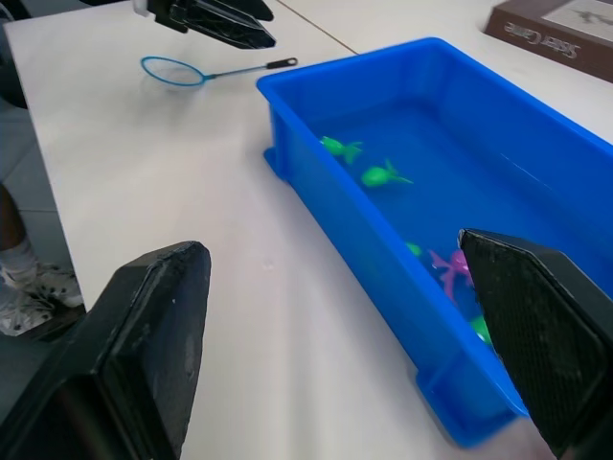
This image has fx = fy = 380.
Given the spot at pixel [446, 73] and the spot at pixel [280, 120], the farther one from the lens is the spot at pixel [446, 73].
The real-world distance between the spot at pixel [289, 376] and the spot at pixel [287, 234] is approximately 108 mm.
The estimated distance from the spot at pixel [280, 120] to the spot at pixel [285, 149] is 25 mm.
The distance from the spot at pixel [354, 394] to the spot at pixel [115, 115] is 368 mm.
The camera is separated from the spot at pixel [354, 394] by 222 mm.
